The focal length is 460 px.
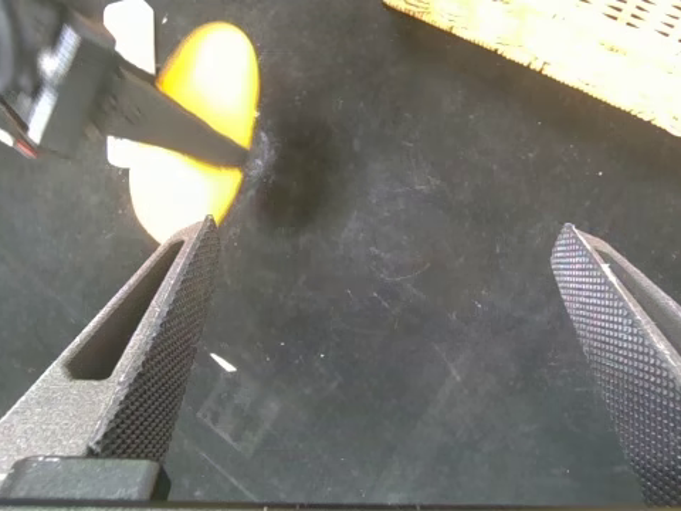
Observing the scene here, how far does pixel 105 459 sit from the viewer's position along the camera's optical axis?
7.0 cm

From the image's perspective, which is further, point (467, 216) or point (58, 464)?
point (467, 216)

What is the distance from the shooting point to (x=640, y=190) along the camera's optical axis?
260 mm

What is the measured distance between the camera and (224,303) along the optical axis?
1.088 ft

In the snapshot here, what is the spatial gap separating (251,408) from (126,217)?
17.4 cm

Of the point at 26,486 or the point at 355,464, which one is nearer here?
the point at 26,486

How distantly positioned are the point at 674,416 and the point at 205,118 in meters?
0.225

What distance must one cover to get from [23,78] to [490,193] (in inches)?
9.43

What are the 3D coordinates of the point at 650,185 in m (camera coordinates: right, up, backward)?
(0.178, 0.040, -0.258)

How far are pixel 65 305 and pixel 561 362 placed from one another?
14.40 inches

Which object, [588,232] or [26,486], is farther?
[588,232]

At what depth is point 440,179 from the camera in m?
0.293

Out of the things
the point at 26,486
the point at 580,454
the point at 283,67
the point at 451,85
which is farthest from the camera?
the point at 283,67

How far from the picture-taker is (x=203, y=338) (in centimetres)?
33.5

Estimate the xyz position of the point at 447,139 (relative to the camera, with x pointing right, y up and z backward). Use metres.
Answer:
(0.068, 0.074, -0.293)

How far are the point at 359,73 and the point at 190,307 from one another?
0.809ft

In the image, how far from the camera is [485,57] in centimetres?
28.9

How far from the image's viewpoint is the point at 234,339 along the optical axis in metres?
0.328

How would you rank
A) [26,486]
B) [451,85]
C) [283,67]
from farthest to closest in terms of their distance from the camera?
[283,67], [451,85], [26,486]

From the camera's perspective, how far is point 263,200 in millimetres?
327

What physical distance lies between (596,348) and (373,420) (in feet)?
0.695

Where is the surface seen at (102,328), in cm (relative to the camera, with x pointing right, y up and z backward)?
(-4.8, -1.5, -9.4)

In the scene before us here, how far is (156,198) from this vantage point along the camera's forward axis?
24.6 centimetres
